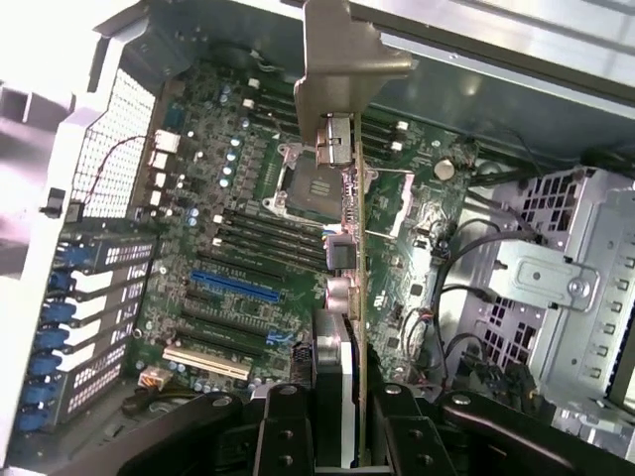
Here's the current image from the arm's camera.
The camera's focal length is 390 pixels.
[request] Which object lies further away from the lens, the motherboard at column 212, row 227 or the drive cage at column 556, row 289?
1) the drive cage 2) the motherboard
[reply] 2
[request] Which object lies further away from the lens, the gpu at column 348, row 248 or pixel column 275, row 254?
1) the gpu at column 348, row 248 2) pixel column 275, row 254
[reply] 2
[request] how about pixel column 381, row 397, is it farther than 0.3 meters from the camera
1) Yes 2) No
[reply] 2
